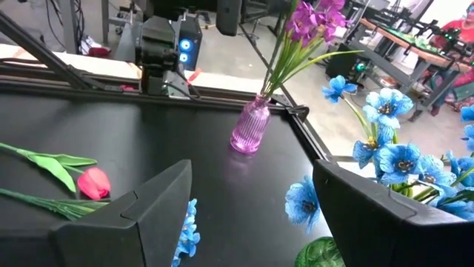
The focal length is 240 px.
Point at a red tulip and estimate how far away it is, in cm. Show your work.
Position in the image: (93, 182)
Endpoints: (83, 173), (107, 197)
Size in pixels = sqrt((107 - 83)^2 + (197 - 173)^2) = 34 px
True size ≈ 4.8 cm
Distance = focal length * true size / size in pixels = 240 * 4.8 / 34 = 33.9 cm
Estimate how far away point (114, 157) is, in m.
0.410
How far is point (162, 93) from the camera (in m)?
0.555
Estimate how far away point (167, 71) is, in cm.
54.0
